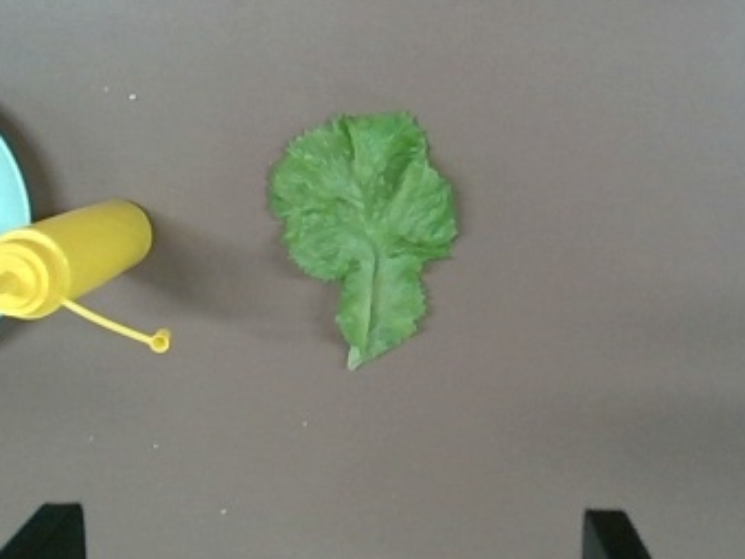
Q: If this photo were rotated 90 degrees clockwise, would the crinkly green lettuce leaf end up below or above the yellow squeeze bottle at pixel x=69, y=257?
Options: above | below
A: below
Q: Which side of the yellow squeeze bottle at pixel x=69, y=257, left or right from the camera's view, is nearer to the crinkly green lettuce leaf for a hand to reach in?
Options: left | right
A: right
